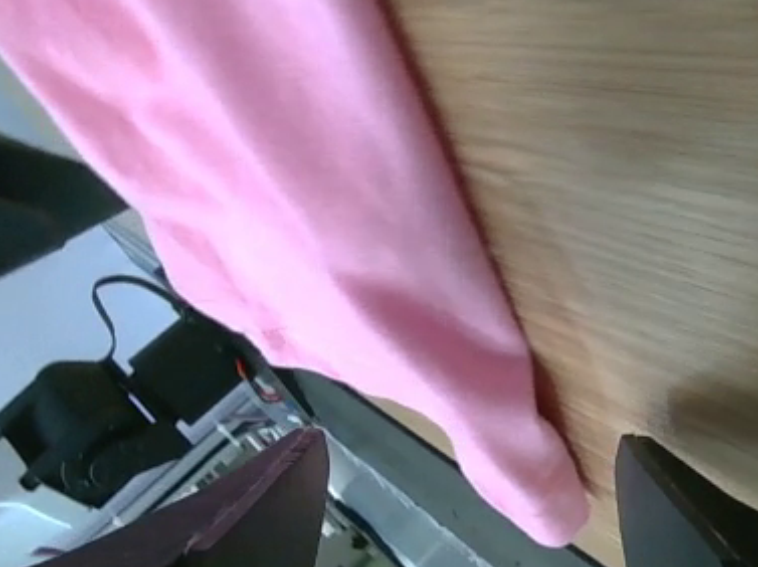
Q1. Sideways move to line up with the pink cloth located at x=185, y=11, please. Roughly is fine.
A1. left 4 cm

